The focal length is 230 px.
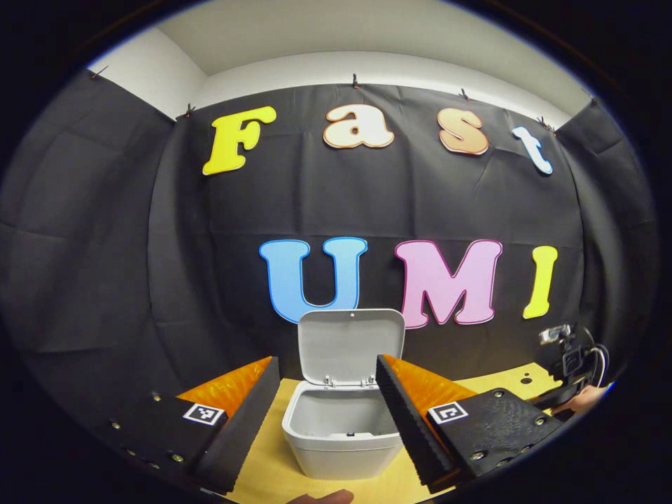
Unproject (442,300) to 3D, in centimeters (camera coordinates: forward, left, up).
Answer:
(62.2, -33.1, -16.8)

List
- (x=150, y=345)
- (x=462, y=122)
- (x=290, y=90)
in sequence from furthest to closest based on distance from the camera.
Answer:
(x=290, y=90)
(x=462, y=122)
(x=150, y=345)

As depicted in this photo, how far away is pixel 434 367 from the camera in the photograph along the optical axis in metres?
0.647

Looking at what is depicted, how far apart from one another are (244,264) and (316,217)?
0.296 meters

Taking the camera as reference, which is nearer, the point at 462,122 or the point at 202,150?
the point at 462,122

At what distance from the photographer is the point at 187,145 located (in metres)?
0.709

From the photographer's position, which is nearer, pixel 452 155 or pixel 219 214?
pixel 452 155

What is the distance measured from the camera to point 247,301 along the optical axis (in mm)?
717

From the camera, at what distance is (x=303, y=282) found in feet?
2.259

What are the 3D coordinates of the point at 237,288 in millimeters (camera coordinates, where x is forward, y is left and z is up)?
(715, 341, -145)

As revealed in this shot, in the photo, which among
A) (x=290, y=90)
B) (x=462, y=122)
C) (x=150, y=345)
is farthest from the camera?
(x=290, y=90)

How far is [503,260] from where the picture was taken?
1.903 feet

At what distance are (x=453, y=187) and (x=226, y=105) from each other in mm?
1013

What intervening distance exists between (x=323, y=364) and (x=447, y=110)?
3.295 ft

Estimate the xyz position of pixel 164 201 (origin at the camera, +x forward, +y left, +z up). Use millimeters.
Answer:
(650, 651, 225)

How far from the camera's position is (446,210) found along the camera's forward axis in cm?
62.4

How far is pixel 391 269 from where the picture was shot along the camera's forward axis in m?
0.660

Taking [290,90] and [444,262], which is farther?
[290,90]

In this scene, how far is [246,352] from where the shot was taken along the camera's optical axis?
0.751 meters

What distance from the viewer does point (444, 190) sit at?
24.65 inches

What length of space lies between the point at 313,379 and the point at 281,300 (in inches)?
14.04

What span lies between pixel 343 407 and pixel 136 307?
29.38 inches

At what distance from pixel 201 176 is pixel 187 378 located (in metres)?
0.920
